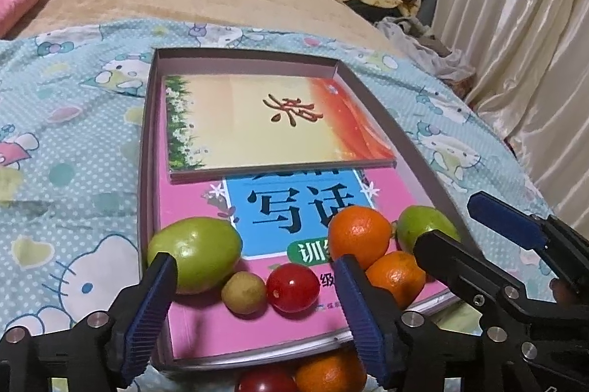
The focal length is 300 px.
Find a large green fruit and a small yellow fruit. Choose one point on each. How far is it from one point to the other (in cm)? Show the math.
Large green fruit: at (193, 255), depth: about 14.1 cm
Small yellow fruit: at (244, 292), depth: about 14.6 cm
Difference across the image: about 3.1 cm
Depth difference = 14.6 - 14.1 = 0.5 cm
Straight-line distance = sqrt(difference across the image^2 + depth difference^2) = sqrt(3.1^2 + 0.5^2) = 3.1 cm
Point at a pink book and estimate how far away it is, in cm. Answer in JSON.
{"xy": [206, 326], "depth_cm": 14.8}
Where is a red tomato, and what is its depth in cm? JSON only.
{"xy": [293, 287], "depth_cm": 15.1}
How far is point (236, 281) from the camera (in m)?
0.149
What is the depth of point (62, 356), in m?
0.057
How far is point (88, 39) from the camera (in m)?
0.330
